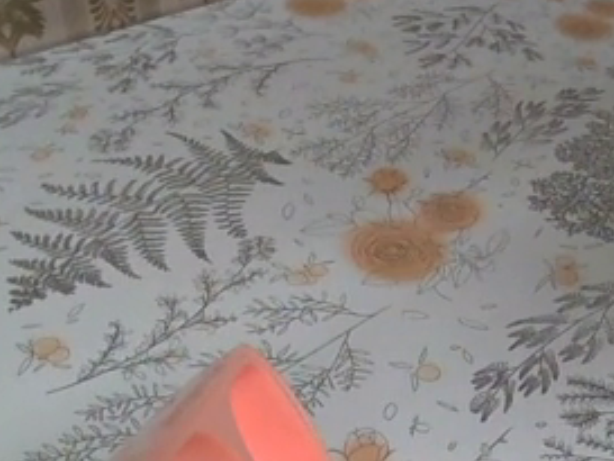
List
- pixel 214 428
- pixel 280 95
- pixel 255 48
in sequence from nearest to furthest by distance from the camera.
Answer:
pixel 214 428, pixel 280 95, pixel 255 48

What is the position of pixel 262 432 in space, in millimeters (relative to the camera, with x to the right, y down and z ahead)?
(-5, 22, 93)

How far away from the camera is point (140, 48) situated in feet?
1.842

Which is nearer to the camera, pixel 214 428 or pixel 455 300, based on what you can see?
pixel 214 428

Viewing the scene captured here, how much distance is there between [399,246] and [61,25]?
309 mm

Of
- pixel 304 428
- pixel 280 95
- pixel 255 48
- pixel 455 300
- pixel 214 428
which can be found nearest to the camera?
pixel 214 428

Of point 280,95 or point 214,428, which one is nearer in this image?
point 214,428

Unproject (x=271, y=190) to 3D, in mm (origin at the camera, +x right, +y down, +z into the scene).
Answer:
(-16, -19, 440)

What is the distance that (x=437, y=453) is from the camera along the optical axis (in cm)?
30.7

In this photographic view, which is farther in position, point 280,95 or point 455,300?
point 280,95

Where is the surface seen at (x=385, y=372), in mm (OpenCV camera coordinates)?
(31, 56, 340)

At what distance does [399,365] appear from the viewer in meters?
0.343

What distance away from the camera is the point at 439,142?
475 millimetres

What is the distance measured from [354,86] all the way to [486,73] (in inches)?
3.31

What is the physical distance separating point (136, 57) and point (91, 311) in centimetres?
22.4

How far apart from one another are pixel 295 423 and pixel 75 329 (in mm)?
279

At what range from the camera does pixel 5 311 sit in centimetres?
37.2

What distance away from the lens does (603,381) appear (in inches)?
13.09

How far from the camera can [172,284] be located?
1.259 ft

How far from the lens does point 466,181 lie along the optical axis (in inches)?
17.60

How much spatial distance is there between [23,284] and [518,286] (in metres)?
0.211

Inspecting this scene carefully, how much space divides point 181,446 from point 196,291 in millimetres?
312

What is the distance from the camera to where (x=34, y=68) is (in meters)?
0.538
